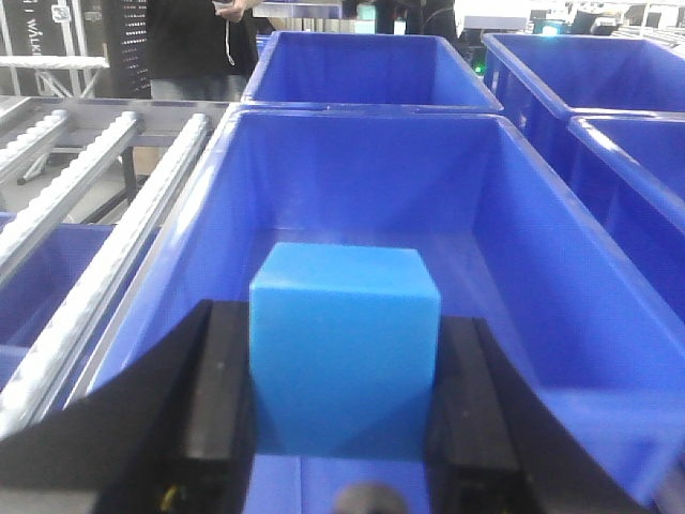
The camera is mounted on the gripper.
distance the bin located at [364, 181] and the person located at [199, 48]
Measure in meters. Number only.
1.298
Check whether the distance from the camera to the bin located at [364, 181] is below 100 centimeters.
yes
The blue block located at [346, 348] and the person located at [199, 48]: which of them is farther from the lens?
person
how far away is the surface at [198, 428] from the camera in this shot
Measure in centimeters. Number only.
8.1
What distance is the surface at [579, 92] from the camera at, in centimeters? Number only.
109.9
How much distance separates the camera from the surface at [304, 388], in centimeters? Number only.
9.9
